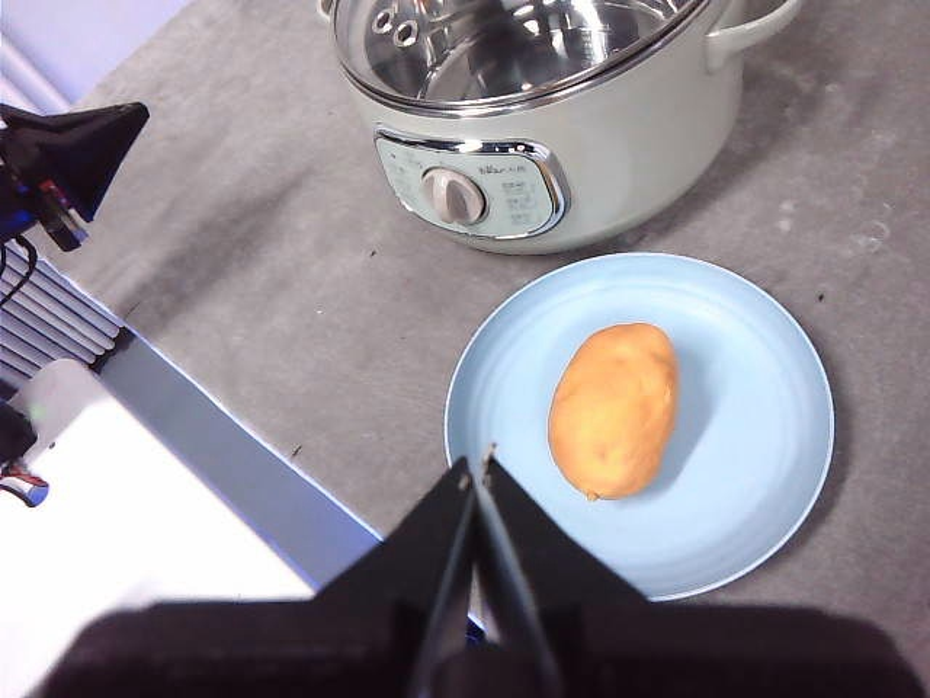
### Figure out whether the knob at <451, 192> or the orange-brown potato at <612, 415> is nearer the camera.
The orange-brown potato

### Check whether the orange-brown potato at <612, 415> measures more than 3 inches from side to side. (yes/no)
No

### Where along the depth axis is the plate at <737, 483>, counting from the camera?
13.2 inches

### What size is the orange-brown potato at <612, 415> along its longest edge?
3.4 inches

